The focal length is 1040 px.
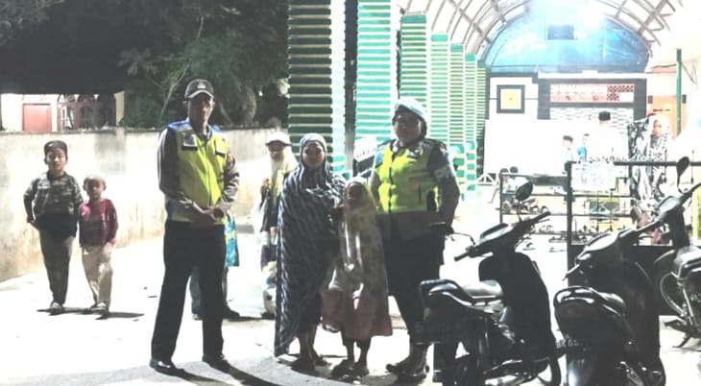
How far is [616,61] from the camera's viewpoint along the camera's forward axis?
3319 cm

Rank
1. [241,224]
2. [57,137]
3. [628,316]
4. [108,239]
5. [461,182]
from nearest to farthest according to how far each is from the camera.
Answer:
[628,316] → [108,239] → [57,137] → [241,224] → [461,182]

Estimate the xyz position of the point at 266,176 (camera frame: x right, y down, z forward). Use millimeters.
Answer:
(-608, -122, 7547)

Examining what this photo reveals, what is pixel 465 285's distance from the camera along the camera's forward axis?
486 cm

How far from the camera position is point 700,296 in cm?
580

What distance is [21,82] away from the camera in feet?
66.9

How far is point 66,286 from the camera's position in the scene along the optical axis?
849 cm

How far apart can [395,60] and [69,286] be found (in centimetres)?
546

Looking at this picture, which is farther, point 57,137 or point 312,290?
point 57,137

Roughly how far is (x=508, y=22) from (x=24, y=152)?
2502cm

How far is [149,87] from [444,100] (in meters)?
5.68

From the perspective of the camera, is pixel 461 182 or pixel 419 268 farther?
pixel 461 182

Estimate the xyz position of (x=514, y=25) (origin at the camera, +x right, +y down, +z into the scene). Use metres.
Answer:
(5.34, -5.46, 33.97)

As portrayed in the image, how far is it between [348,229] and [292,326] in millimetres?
695

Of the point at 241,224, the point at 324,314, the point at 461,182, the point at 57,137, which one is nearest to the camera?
the point at 324,314

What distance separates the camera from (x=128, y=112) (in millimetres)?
20766

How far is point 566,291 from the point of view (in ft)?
16.3

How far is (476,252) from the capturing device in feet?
16.3

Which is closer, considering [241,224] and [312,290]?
[312,290]

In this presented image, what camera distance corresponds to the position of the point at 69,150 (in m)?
11.7

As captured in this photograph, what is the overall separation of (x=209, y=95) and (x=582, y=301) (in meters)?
2.67

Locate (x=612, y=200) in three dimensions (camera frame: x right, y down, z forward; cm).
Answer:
(315, 9, 1253)

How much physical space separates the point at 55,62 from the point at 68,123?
7061 mm
